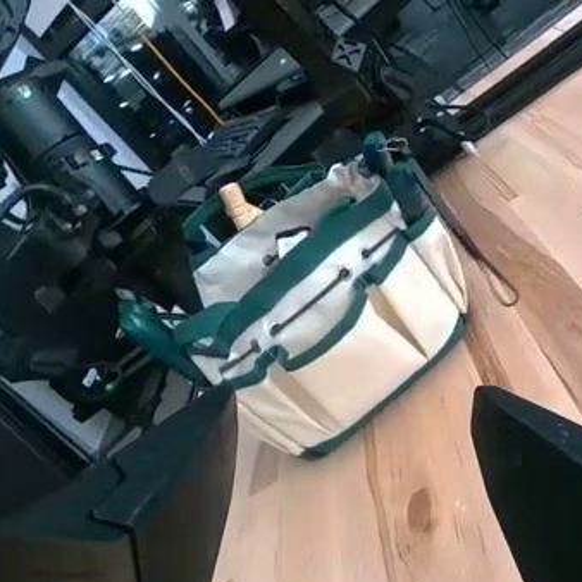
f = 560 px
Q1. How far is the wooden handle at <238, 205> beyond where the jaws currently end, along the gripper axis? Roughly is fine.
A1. That'd be 36cm.

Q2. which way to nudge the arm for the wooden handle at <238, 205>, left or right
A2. Left, as far as I can tell.

